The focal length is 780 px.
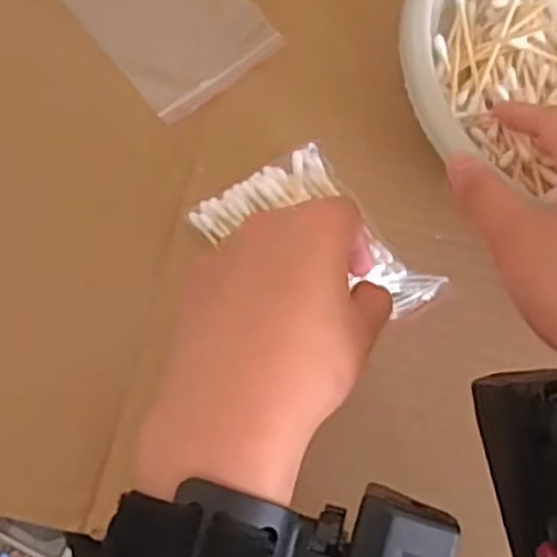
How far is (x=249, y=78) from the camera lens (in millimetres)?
402

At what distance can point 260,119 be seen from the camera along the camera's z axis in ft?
1.300

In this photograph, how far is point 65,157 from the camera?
1.273 feet

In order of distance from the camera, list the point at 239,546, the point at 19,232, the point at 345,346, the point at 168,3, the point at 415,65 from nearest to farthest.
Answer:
the point at 239,546 → the point at 345,346 → the point at 415,65 → the point at 19,232 → the point at 168,3

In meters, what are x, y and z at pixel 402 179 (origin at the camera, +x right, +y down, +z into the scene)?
(0.061, -0.049, 0.387)

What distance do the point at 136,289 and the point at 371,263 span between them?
111mm

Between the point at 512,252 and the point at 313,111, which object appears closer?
the point at 512,252

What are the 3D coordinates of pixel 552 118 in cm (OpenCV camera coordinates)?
(10.5, -6.1, 30.2)

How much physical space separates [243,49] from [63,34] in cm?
9.4

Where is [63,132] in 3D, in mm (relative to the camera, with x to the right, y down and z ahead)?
(-109, -74, 390)

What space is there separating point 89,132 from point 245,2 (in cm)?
11.0

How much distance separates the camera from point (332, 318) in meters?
0.247

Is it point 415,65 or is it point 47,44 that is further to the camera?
point 47,44

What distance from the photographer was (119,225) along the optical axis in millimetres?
379

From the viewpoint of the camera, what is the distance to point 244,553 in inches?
8.01

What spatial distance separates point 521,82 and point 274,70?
12.2 centimetres

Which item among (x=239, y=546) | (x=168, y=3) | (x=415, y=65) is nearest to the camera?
(x=239, y=546)

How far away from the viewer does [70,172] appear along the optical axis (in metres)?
0.386

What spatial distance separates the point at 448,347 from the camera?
0.356 m

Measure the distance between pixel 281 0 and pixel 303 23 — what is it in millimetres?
19

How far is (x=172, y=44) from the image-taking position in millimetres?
406

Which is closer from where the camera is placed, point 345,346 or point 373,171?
point 345,346

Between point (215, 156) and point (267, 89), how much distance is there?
0.045 m
